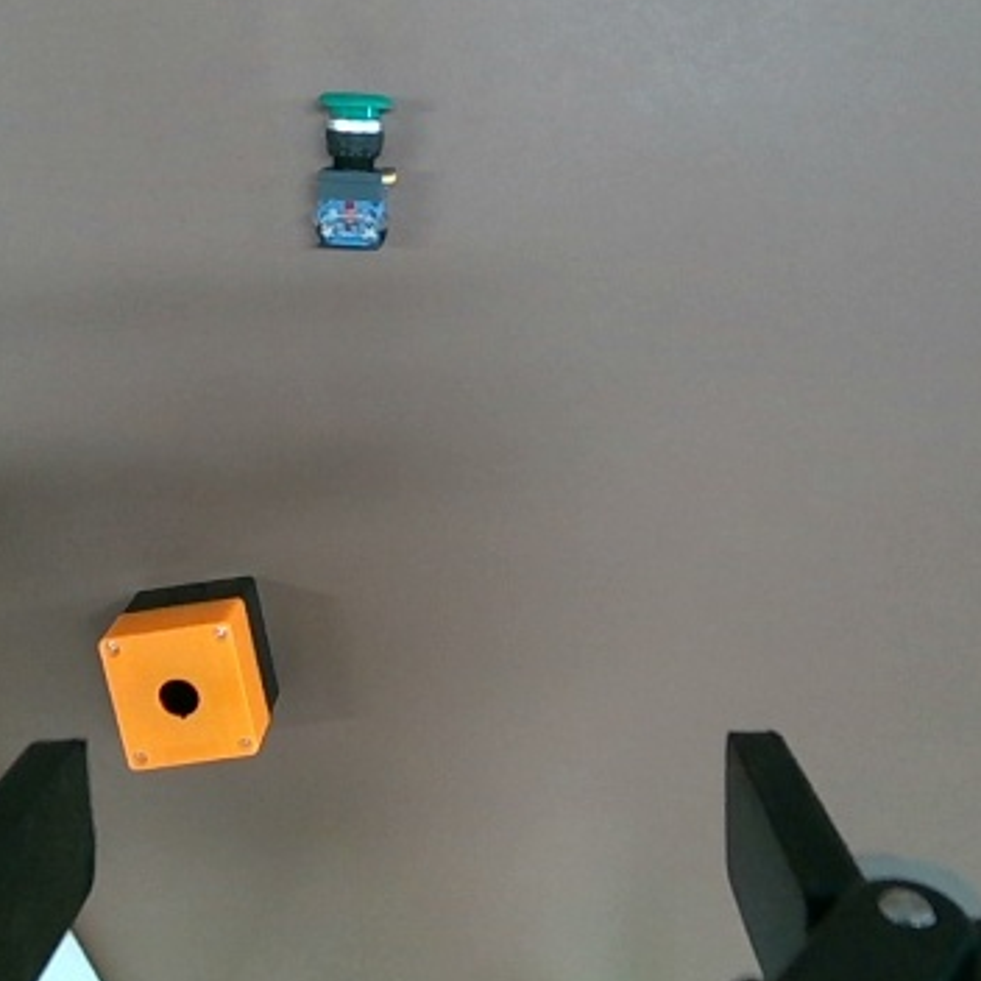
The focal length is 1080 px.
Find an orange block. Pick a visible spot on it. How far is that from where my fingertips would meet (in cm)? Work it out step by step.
Where the fingertips would meet: pixel (409, 753), depth ~ 16.4 cm
Orange block: pixel (185, 656), depth ~ 56.7 cm
Ahead = object depth - fingertip depth = 56.7 - 16.4 = 40.3 cm
Right of the fingertips ~ -14.4 cm
Down from the fingertips ~ 9.6 cm
Straight-line distance = sqrt(ahead**2 + right**2 + down**2) = sqrt(40.3**2 + (-14.4)**2 + 9.6**2) = 43.9 cm
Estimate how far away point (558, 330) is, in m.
0.59
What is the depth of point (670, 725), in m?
0.64
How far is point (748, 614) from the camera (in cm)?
62.5
